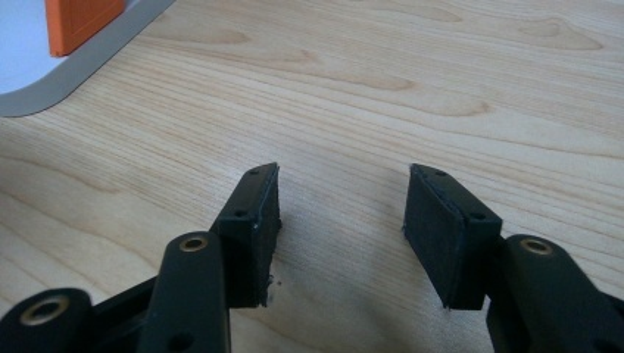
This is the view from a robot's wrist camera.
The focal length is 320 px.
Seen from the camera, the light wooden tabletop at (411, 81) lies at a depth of 0.15 metres.
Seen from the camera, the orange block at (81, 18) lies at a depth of 0.13 metres.
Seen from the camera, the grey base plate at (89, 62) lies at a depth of 0.14 metres.
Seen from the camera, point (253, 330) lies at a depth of 0.09 metres.
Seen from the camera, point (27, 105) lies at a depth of 0.13 metres.
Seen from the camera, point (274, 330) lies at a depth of 0.09 metres.
